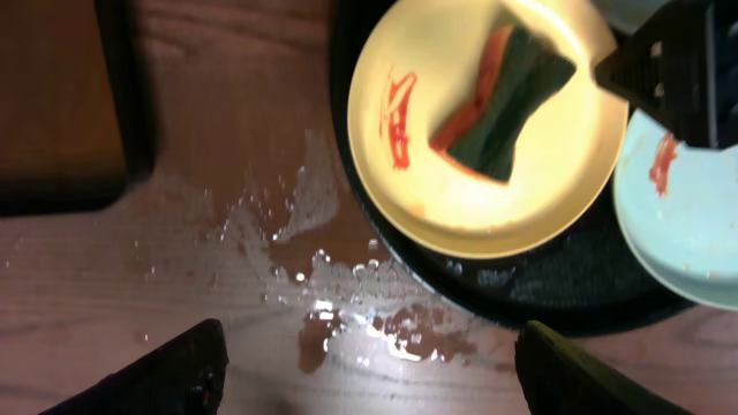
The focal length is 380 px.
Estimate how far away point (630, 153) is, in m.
0.266
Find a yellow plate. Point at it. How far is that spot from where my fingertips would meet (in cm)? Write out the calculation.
Where the fingertips would meet: at (368, 340), depth ≈ 9.5 cm
Yellow plate: at (475, 218), depth ≈ 27.1 cm
Forward = object depth - fingertip depth = 27.1 - 9.5 = 17.6 cm
Right of the fingertips ≈ 7.6 cm
Down from the fingertips ≈ -2.6 cm
Total distance = sqrt(forward^2 + right^2 + down^2) = sqrt(17.6^2 + 7.6^2 + (-2.6)^2) = 19.3 cm
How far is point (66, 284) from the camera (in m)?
0.265
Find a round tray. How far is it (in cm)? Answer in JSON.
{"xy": [574, 284], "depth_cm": 29.0}
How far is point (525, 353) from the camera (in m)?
0.092
